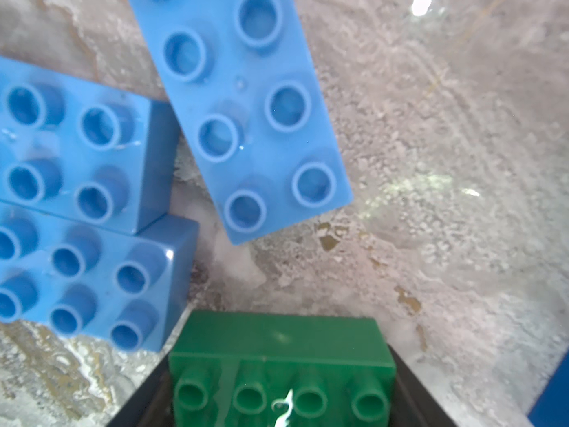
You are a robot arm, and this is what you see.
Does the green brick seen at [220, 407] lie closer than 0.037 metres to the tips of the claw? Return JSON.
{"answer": true}
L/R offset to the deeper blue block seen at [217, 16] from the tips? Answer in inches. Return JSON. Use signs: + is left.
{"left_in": 0.5}
